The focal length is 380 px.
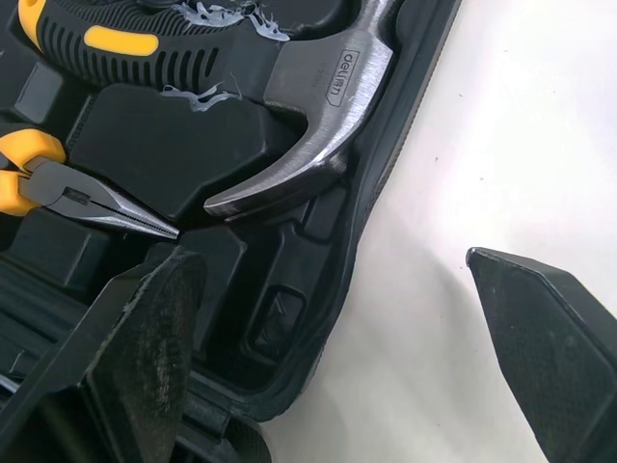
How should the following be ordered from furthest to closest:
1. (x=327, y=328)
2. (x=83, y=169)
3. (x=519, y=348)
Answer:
(x=83, y=169) → (x=327, y=328) → (x=519, y=348)

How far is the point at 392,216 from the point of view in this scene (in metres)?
0.138

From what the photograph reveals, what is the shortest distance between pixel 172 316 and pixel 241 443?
0.052 meters

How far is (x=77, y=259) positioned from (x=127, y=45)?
82 mm

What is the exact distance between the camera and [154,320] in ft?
0.223

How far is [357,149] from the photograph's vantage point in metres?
0.119

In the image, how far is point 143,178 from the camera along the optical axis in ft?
0.442

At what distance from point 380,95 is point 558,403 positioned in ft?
0.301

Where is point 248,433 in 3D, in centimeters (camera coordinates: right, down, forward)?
(-1.7, 5.9, 11.1)

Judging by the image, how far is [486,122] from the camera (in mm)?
139

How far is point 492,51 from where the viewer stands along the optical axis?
14.5 centimetres

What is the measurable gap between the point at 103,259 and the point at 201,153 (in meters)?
0.054

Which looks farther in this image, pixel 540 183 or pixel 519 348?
pixel 540 183

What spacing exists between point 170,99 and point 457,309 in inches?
4.85

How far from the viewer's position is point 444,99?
0.473 feet

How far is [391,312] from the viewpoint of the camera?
131 mm

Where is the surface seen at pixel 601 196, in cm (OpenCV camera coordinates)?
(9.7, -1.1, 12.4)

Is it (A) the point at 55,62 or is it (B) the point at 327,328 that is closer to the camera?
(B) the point at 327,328

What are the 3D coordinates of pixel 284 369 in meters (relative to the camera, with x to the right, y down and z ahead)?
(-0.006, 0.039, 0.106)

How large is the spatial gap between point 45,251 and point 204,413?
8.7 centimetres

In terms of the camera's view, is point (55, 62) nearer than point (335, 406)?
No

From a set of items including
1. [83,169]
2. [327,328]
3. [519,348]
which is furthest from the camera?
[83,169]

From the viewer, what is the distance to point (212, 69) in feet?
0.431
